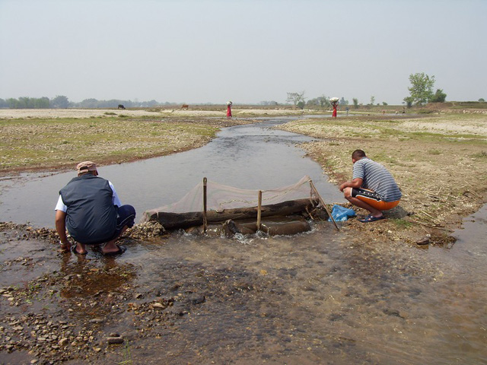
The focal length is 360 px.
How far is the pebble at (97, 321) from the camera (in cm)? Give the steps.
Opposite edges: (89, 320), (105, 320)
Physical size ≈ 21.1 cm
Size in the image = 105 − 89 = 16 px
Depth = focal length × physical size / size in the image = 360 × 21.1 / 16 = 474.8 cm
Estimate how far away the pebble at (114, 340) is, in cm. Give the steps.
Opposite edges: (106, 340), (123, 340)
Physical size ≈ 20.5 cm
Size in the image = 123 − 106 = 17 px
Depth = focal length × physical size / size in the image = 360 × 20.5 / 17 = 434.1 cm
